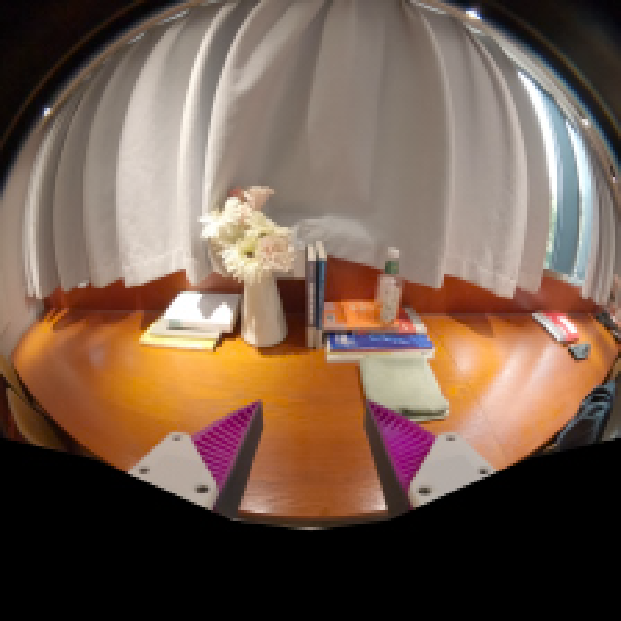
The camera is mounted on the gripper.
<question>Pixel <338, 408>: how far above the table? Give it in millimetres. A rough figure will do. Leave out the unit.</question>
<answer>0</answer>
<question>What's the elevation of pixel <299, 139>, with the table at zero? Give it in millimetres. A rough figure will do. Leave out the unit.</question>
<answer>533</answer>
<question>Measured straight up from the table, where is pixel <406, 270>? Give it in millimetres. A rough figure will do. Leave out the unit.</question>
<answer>188</answer>
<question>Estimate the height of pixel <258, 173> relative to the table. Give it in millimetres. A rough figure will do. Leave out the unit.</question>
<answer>440</answer>
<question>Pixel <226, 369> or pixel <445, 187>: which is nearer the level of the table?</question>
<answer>pixel <226, 369></answer>
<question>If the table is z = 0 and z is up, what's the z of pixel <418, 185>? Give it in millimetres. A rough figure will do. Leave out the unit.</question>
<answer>423</answer>
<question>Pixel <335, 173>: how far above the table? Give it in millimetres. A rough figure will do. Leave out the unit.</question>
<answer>436</answer>
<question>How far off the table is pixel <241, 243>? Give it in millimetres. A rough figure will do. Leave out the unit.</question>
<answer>284</answer>
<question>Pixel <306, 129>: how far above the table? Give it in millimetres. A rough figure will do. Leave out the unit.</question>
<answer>562</answer>
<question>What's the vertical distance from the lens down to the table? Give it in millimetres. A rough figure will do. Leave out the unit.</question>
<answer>399</answer>
